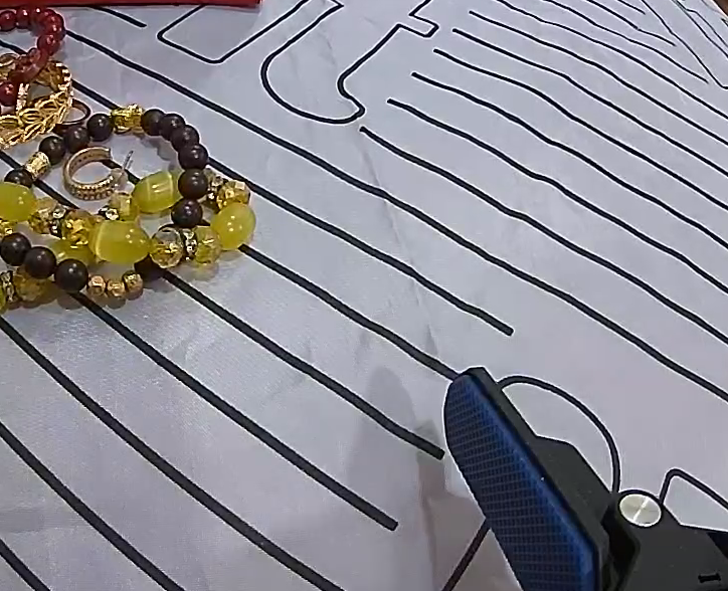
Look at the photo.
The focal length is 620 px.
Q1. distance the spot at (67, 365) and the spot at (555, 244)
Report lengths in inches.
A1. 5.2 inches

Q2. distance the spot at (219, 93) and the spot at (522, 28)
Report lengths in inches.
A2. 5.2 inches

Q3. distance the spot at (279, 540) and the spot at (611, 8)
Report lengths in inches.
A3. 10.5 inches

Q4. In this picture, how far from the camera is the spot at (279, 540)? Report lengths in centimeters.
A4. 11.9 centimeters

